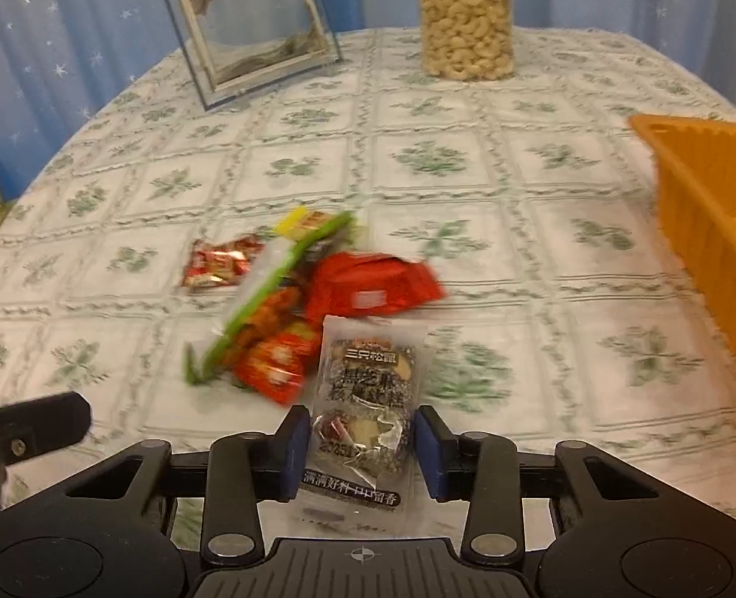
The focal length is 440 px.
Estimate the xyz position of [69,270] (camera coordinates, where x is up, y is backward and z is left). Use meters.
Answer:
(0.021, -0.271, 0.214)

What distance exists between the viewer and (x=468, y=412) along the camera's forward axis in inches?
6.83

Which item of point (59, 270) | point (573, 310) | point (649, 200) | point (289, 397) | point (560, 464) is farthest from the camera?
point (59, 270)

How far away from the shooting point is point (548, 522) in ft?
0.416

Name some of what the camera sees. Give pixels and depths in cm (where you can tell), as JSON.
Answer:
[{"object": "green-edged packet", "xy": [264, 291], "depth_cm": 19.5}, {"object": "orange tray", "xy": [735, 230], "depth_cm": 14.1}, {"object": "clear sesame snack packet", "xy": [366, 392]}, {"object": "red packet", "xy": [369, 287], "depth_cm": 19.8}]

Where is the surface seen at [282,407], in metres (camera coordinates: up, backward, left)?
(-0.046, -0.184, 0.036)

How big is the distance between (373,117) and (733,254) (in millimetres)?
293

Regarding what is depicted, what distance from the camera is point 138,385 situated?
19.9 centimetres

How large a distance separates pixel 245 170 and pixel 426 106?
0.537 feet

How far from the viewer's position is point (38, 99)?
28.51 inches

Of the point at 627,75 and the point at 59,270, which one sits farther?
the point at 627,75

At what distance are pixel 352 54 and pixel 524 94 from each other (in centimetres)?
24.1

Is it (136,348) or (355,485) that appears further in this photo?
(136,348)

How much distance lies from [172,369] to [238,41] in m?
0.351

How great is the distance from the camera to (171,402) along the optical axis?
19.1cm

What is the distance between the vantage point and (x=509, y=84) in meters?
0.387

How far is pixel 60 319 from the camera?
0.781ft

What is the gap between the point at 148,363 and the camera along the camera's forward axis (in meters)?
0.208
